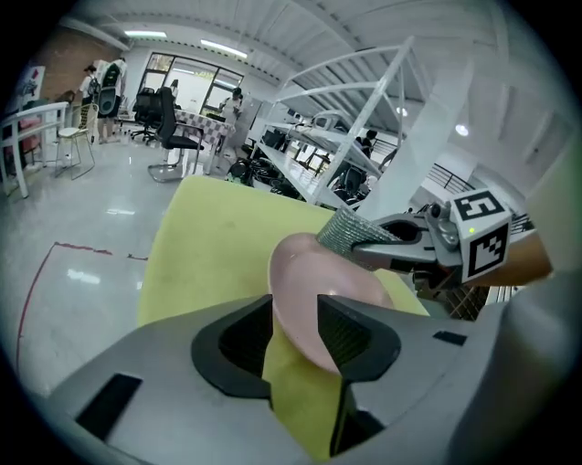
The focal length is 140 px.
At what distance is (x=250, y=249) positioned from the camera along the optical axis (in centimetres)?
22.5

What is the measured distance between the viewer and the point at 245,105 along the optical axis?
342.5cm

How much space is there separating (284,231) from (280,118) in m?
5.36

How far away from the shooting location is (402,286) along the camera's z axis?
0.38m

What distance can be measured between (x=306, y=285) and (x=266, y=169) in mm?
2154

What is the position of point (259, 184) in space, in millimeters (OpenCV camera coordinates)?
(-451, -702, 1907)

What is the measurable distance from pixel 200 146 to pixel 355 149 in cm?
166.5

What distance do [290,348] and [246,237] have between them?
18.3cm

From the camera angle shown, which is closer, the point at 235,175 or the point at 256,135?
the point at 235,175

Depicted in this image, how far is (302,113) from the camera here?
1862mm

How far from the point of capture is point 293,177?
1.12 meters

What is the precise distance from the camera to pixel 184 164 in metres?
1.69

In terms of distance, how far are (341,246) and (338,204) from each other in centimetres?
109.9

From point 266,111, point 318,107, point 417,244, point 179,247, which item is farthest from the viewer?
point 266,111

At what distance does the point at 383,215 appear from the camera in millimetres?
951

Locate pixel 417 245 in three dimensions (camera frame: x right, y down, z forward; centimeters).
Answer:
(14.9, 1.6, 12.7)

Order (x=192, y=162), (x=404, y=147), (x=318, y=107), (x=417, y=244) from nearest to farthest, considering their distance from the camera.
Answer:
(x=417, y=244)
(x=404, y=147)
(x=318, y=107)
(x=192, y=162)

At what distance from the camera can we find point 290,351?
0.13m

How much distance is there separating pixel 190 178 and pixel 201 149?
160.0cm

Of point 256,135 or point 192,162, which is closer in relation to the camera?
point 192,162

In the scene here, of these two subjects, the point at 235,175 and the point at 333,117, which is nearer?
the point at 333,117

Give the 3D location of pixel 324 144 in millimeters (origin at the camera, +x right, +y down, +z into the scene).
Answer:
(324, -848, 1172)

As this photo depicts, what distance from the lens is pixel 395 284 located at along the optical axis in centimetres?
36.9
